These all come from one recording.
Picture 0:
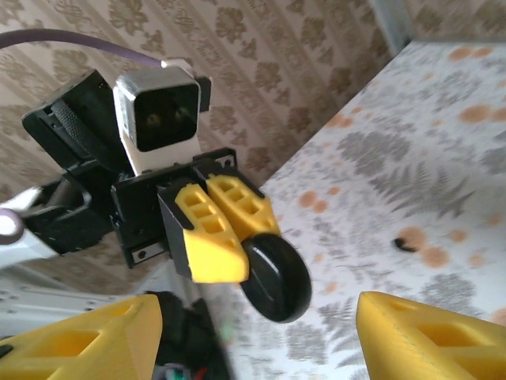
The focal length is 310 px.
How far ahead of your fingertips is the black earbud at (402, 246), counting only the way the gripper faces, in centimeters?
28.3
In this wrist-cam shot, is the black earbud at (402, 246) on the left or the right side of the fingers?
right
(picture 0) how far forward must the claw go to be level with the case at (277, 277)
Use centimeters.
4.6
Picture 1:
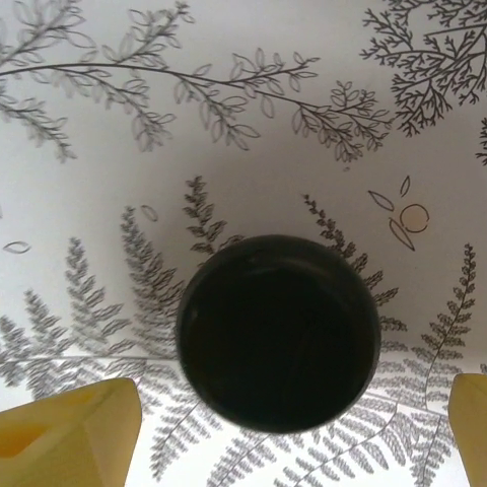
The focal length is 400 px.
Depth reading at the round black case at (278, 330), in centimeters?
8.9
